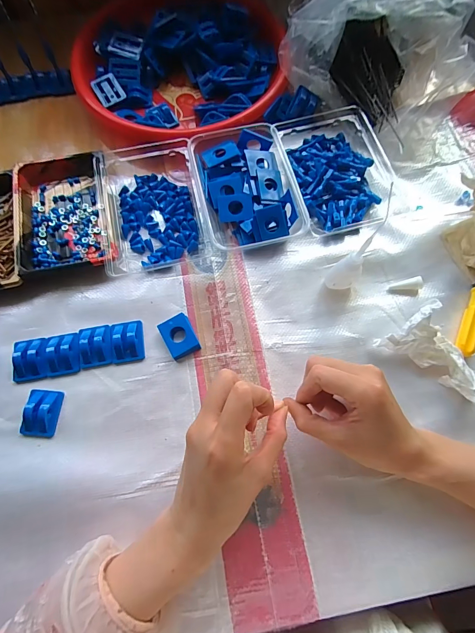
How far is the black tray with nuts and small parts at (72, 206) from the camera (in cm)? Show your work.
Edges: (66, 157), (65, 266)
Physical size ≈ 13.2 cm
Apparent size = √((66 − 65)² + (266 − 157)²) = 109 px
Focal length ≈ 330 px
Distance = focal length × physical size ÷ apparent size = 330 × 13.2 ÷ 109 = 40.0 cm
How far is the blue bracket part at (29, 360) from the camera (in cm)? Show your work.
Edges: (29, 339), (29, 382)
Physical size ≈ 4.5 cm
Apparent size = 382 − 339 = 43 px
Distance = focal length × physical size ÷ apparent size = 330 × 4.5 ÷ 43 = 34.5 cm
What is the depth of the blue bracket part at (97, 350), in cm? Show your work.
Edges: (95, 327), (95, 367)
Physical size ≈ 4.4 cm
Apparent size = 367 − 327 = 40 px
Distance = focal length × physical size ÷ apparent size = 330 × 4.4 ÷ 40 = 36.3 cm
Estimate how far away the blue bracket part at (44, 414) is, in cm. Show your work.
Edges: (46, 389), (34, 437)
Physical size ≈ 4.9 cm
Apparent size = √((46 − 34)² + (437 − 389)²) = 49 px
Distance = focal length × physical size ÷ apparent size = 330 × 4.9 ÷ 49 = 33.0 cm
